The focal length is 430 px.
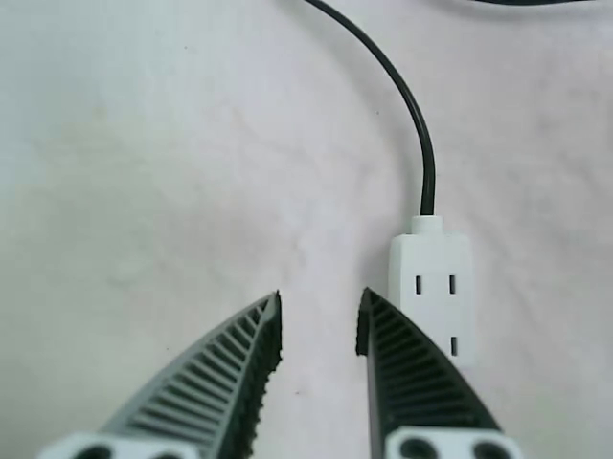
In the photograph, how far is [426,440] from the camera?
0.228 ft

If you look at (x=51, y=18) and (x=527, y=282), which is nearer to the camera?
(x=527, y=282)

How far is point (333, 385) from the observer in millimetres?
175

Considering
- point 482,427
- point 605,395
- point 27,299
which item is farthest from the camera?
point 27,299

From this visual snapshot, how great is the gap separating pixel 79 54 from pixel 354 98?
0.12 meters

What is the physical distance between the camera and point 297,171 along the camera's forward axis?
0.586 ft

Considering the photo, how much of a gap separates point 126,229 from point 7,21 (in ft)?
0.36

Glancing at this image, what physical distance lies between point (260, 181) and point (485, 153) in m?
0.09

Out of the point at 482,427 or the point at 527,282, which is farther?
the point at 527,282

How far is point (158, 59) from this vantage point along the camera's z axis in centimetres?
18.6

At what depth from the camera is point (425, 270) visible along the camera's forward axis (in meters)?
0.15

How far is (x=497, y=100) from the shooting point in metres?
0.17

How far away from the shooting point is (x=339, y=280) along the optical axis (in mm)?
176

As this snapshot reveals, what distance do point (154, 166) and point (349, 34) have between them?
98mm

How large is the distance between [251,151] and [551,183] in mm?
120

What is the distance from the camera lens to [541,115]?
17.1 cm

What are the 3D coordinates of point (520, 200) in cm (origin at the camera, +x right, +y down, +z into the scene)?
(8.4, -1.2, 17.0)

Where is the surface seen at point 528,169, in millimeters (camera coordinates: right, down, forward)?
(87, -24, 170)

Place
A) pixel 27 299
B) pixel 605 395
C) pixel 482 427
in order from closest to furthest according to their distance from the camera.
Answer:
pixel 482 427, pixel 605 395, pixel 27 299

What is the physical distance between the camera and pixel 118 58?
188mm

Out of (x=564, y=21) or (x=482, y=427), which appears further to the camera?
(x=564, y=21)

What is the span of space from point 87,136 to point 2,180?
0.04 metres

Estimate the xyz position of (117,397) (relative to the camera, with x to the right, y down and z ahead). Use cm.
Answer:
(-8.0, 7.0, 18.2)
